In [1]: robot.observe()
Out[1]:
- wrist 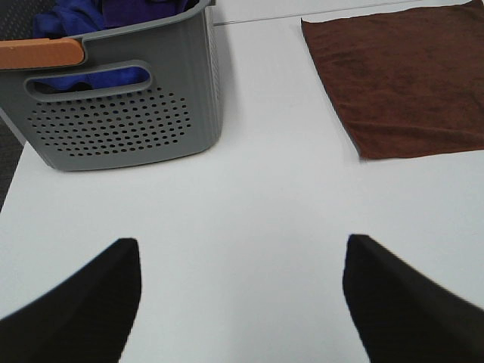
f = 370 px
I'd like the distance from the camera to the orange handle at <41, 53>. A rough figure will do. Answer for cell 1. approx. 13 inches
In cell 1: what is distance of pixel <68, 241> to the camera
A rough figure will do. approx. 16 inches
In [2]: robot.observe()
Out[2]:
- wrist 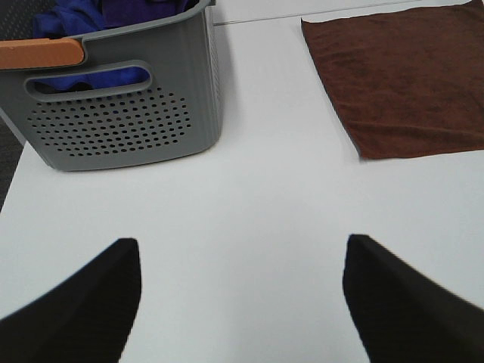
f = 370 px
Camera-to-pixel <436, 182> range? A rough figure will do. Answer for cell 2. approx. 17 inches
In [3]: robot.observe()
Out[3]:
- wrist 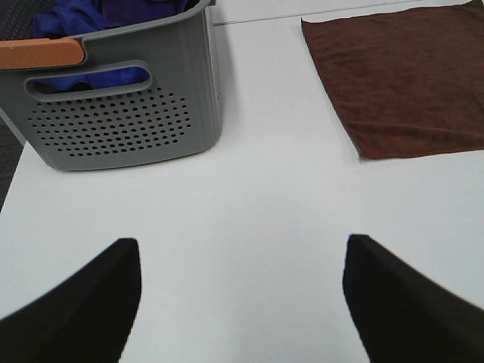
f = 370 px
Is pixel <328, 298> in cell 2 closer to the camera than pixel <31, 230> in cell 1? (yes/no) yes
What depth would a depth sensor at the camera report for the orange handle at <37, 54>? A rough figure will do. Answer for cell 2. approx. 13 inches
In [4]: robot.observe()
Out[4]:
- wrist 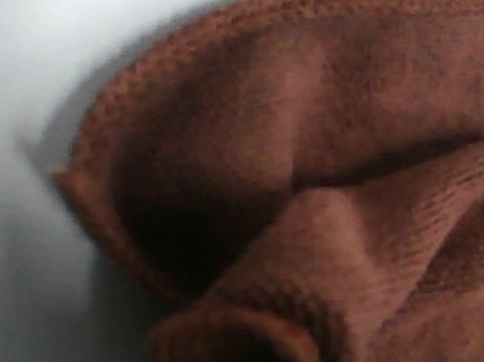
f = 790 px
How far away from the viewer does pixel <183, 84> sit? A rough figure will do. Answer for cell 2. approx. 15 inches
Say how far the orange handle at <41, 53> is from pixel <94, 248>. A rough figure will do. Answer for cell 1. approx. 8 inches
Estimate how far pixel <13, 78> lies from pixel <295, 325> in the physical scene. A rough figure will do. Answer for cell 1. approx. 14 inches
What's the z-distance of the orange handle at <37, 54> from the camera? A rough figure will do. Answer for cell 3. approx. 13 inches
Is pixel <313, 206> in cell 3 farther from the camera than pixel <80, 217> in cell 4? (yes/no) yes
